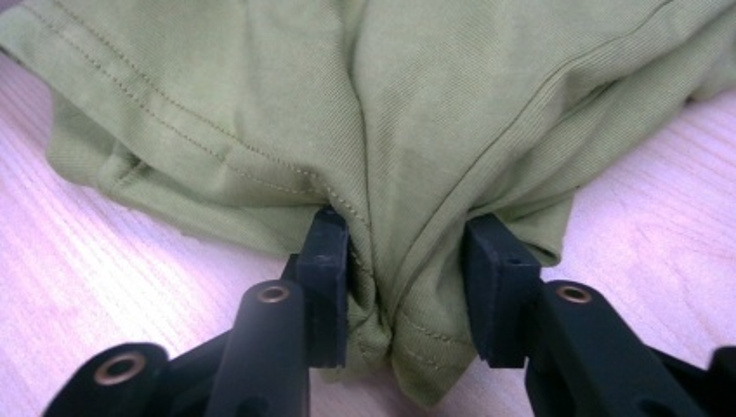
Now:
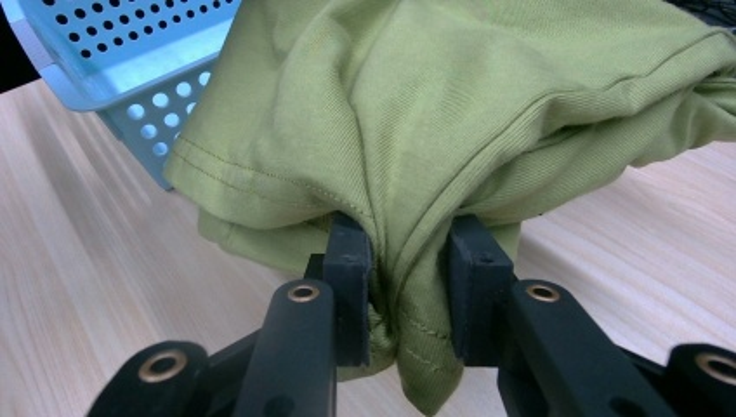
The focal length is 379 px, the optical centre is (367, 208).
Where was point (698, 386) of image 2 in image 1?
on the gripper
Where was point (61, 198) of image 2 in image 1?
out of view
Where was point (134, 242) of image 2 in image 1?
out of view
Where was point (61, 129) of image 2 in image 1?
out of view
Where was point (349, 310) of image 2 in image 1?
on the gripper
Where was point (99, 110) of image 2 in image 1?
out of view
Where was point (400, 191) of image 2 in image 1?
moved
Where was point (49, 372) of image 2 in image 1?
out of view
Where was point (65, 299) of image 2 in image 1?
out of view
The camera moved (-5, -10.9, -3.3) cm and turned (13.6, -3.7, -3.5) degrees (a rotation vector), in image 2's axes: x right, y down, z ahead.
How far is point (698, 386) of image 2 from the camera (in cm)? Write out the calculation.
Same point in image 1: it moves with the camera, so can't triangulate
Depth by eye: about 5.1 cm
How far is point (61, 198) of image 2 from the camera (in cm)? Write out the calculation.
Same point in image 1: out of view, so can't triangulate
Depth by eye: about 27.2 cm
